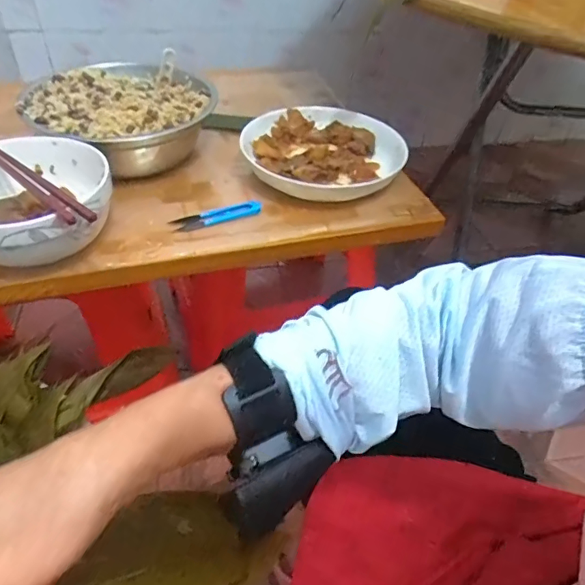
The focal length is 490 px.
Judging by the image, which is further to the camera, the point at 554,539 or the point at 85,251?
the point at 85,251

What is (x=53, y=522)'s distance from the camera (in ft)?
0.673

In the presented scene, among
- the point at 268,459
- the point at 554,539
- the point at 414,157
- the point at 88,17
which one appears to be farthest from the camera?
the point at 414,157

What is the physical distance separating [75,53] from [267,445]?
163.6cm

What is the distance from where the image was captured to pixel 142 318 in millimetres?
963

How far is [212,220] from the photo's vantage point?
0.537 metres

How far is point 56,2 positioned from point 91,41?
13.3cm

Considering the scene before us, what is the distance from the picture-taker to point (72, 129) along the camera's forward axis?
1.722 ft

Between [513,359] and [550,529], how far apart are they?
0.814ft

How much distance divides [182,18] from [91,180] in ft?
4.219

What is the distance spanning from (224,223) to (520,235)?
1.176 m

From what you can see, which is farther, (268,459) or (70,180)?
(70,180)

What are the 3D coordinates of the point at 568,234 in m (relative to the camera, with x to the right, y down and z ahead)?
(0.833, -0.174, 1.471)

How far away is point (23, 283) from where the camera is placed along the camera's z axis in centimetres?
45.7

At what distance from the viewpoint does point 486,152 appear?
1985 millimetres

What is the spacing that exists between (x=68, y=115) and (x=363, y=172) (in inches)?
13.70

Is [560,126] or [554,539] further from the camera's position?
[560,126]

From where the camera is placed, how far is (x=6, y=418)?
20.54 inches

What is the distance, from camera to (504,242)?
56.70 inches

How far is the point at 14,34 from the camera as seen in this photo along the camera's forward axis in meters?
1.427

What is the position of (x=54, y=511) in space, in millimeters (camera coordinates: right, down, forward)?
(-101, 93, 206)

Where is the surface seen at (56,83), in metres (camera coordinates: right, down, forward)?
(-0.292, -0.258, 0.601)

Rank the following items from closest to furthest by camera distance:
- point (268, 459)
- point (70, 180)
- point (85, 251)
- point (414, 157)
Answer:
point (268, 459) < point (85, 251) < point (70, 180) < point (414, 157)
